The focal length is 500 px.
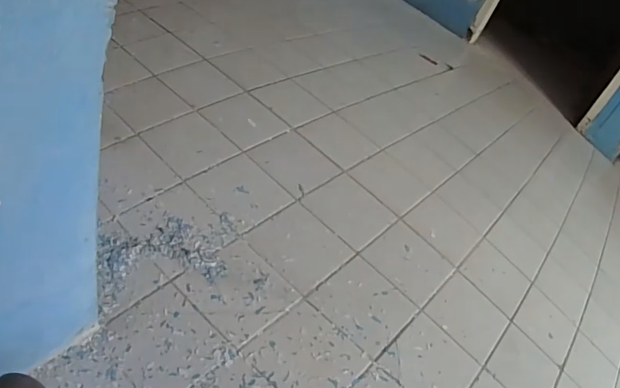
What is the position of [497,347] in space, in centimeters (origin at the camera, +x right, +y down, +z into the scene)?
(47.1, 37.4, 112.6)

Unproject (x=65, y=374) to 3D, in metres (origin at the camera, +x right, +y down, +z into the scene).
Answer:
(-0.440, 0.315, 0.762)

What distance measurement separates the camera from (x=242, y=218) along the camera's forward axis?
114.7 centimetres

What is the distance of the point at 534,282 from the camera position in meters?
1.38

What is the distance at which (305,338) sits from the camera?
3.170 ft

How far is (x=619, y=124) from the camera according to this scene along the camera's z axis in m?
2.41

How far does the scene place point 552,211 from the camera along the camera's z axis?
1.72 meters

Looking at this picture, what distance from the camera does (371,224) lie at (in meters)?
1.28

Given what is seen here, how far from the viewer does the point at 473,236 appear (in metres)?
1.39

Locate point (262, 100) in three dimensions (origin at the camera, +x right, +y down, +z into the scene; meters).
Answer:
(-0.145, -0.287, 1.491)

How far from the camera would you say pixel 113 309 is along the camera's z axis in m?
0.89

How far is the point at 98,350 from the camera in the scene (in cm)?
81.8
